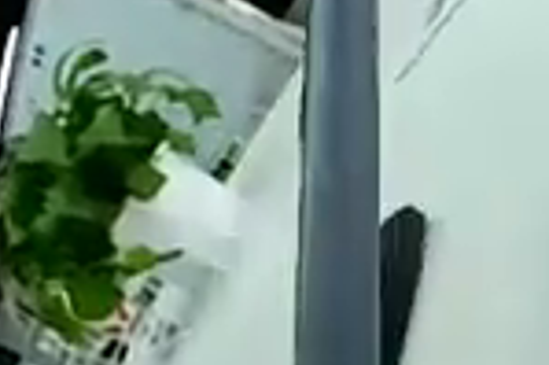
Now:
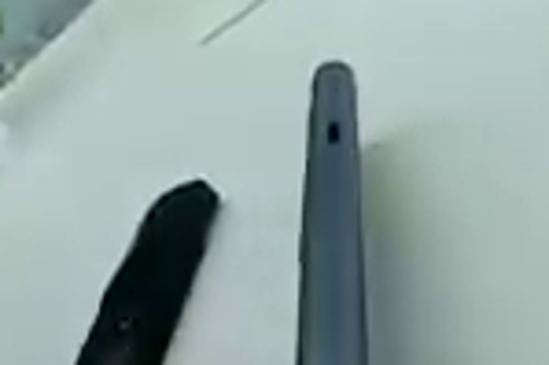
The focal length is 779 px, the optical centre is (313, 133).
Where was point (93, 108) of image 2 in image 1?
hidden
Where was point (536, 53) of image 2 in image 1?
out of view
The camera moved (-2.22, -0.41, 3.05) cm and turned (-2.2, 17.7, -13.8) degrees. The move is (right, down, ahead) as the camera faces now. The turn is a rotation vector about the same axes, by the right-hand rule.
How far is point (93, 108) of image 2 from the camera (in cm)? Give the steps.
Same point in image 1: hidden, so can't triangulate
Depth ≈ 56.8 cm
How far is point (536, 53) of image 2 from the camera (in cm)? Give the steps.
Same point in image 1: out of view, so can't triangulate
Depth ≈ 19.8 cm
